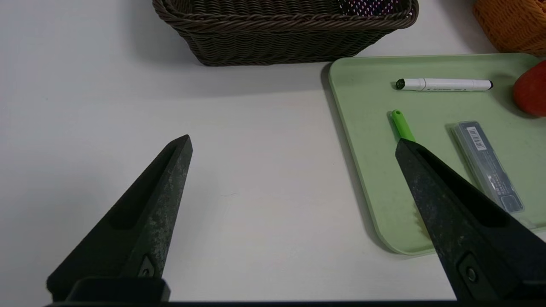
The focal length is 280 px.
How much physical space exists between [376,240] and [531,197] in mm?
222

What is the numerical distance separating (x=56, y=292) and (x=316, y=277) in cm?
24.7

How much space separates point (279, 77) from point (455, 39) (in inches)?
12.87

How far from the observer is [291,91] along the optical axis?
36.6 cm

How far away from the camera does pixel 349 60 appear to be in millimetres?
388

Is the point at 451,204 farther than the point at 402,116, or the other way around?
the point at 402,116

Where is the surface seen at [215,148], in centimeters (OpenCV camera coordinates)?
(-6.5, -0.9, 31.6)

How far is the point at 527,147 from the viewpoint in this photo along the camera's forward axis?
377mm

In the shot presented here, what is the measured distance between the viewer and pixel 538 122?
1.313 feet

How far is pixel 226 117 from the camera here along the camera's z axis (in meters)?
0.335

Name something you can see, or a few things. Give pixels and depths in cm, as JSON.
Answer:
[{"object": "dark basket", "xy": [281, 30], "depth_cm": 28.4}, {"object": "tray", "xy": [367, 179], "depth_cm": 32.2}]

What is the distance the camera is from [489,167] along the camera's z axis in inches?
13.24

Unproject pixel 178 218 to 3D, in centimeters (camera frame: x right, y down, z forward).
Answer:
(-9.5, 6.4, 27.8)

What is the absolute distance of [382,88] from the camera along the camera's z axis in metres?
0.387

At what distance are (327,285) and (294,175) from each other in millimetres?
118

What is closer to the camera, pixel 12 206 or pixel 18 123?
pixel 12 206

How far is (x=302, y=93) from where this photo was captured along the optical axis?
367 millimetres

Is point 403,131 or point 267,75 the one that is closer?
point 403,131
